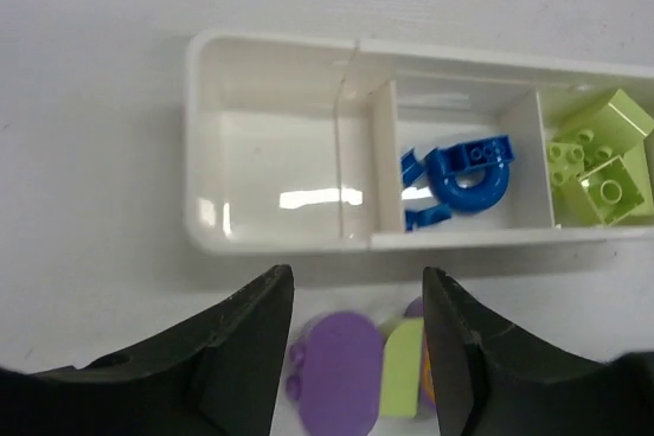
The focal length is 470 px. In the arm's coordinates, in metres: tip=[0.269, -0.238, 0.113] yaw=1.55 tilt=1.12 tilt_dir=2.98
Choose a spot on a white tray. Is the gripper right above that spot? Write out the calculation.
White tray: pixel (284, 244)
Going straight down, the gripper lands at: (314, 296)
Error right in the image ≈ -0.021 m
Error up in the image ≈ 0.017 m
Image right, in the arm's axes = (cos(yaw), sin(yaw)) = (cos(1.55), sin(1.55)) = (0.021, 1.000)
Image up, in the arm's axes = (-sin(yaw), cos(yaw)) = (-1.000, 0.021)
Move = error right * image right + error up * image up = -0.021 * (0.021, 1.000) + 0.017 * (-1.000, 0.021) = (-0.017, -0.021) m
New position = tip + move = (0.269, -0.238) + (-0.017, -0.021) = (0.252, -0.259) m
Distance to move = sqrt((-0.017)^2 + (-0.021)^2) = 0.027 m
Lined up (within 0.02 m)? 0.027 >= 0.02, so no
